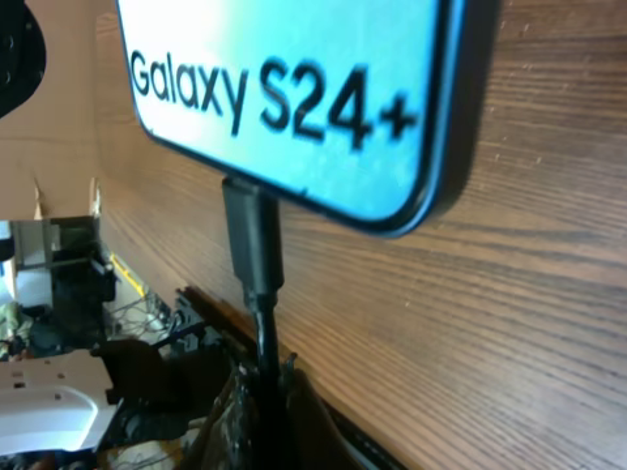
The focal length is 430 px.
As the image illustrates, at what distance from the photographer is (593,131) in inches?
8.44

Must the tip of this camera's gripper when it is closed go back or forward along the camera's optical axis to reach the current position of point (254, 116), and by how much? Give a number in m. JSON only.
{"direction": "back", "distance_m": 0.036}

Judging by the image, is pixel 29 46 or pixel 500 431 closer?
pixel 29 46

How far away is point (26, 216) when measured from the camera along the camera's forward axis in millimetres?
777

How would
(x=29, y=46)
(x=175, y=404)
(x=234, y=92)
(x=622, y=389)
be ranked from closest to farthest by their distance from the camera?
(x=234, y=92) → (x=29, y=46) → (x=622, y=389) → (x=175, y=404)

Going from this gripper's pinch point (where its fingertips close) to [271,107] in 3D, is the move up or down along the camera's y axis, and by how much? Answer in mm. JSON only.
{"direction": "up", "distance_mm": 51}

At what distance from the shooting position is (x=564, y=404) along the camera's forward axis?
237 millimetres

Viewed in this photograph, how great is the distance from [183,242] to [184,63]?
52.2cm

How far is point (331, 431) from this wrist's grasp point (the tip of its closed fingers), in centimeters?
3.1

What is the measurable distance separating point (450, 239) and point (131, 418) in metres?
0.281

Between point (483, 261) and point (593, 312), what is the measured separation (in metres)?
0.059

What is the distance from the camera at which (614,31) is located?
0.671 ft

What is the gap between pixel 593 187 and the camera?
8.54 inches

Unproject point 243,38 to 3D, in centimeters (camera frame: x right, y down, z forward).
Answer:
(-0.9, -2.6, 5.5)

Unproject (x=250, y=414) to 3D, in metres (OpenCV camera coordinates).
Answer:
(-0.011, 0.030, 0.069)

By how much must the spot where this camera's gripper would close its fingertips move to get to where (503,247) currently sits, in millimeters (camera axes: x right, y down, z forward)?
(116, -27, 157)

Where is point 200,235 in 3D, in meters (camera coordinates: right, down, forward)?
(-0.143, 0.001, 0.525)

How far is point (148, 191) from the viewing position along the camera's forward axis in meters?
0.636

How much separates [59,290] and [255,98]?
457.9cm

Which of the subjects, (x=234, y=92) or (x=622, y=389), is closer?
(x=234, y=92)

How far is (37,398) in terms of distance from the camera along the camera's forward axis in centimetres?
28.0

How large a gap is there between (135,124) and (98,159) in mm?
222

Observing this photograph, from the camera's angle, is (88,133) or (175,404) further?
(88,133)

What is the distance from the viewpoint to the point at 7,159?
2.386 feet

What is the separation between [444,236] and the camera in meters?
0.278

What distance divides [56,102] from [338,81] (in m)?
0.890

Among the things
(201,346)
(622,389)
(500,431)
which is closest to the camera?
(622,389)
